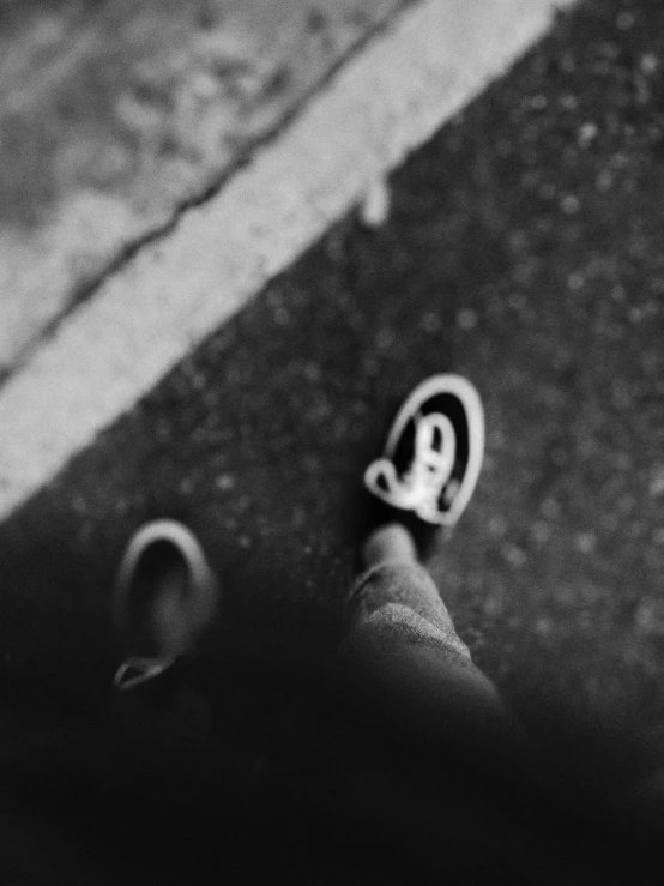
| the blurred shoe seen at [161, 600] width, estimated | 0.11 m. |
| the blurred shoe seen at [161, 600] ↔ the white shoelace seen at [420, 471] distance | 0.31 m. |
